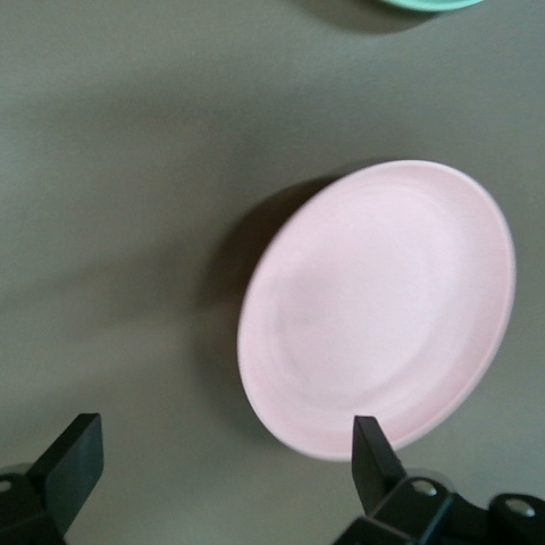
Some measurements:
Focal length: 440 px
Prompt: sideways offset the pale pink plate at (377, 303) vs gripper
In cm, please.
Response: Right 9.4 cm

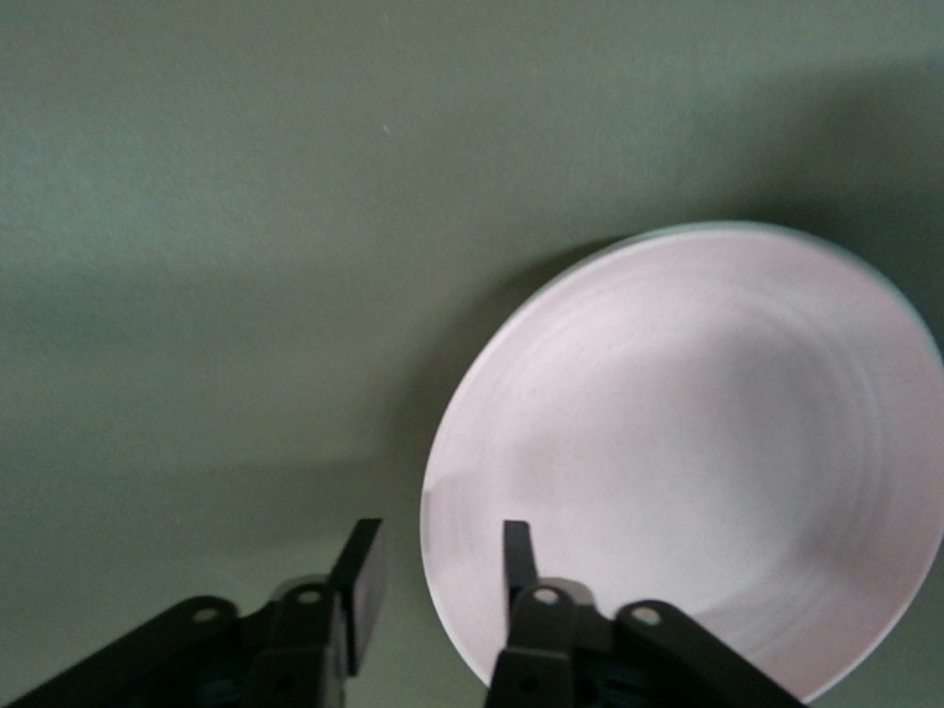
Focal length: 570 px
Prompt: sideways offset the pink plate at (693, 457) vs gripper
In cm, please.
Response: Right 9.3 cm

